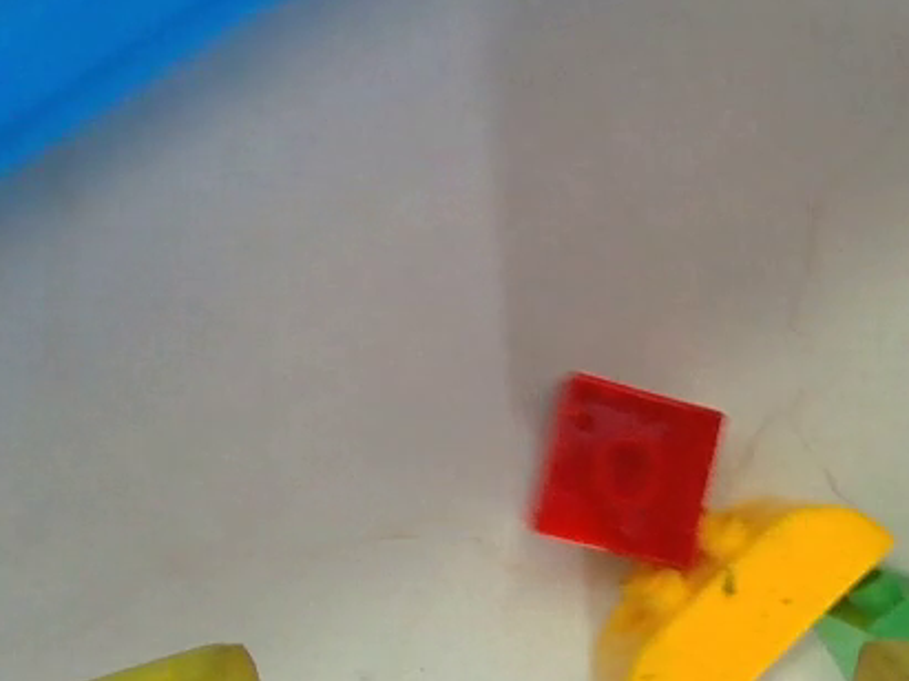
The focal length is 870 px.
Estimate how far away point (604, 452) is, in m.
0.17
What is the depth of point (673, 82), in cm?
19.9
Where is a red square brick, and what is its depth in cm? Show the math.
Pixel: (629, 467)
Endpoints: (610, 551), (643, 390)
Span in the image = sqrt((643 - 610)^2 + (551 - 390)^2) = 164 px
Actual span ≈ 3.1 cm
Depth = focal length * actual span / span in the image = 870 * 3.1 / 164 = 16.4 cm
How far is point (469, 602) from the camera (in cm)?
18.3
